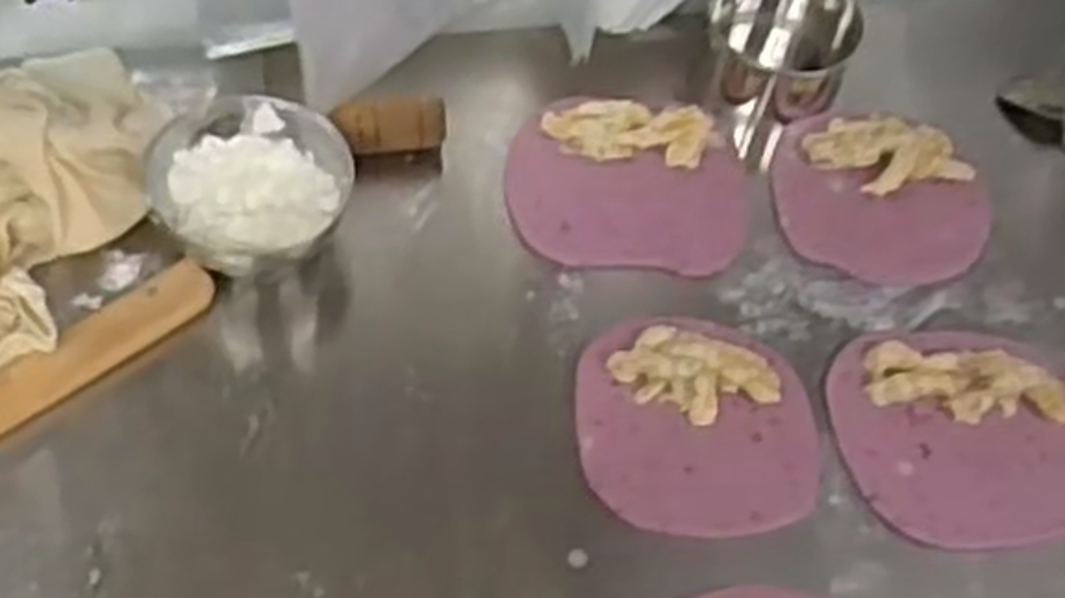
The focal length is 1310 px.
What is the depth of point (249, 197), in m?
0.707
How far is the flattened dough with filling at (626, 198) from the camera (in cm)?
78.4
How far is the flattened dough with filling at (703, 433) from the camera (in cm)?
70.2
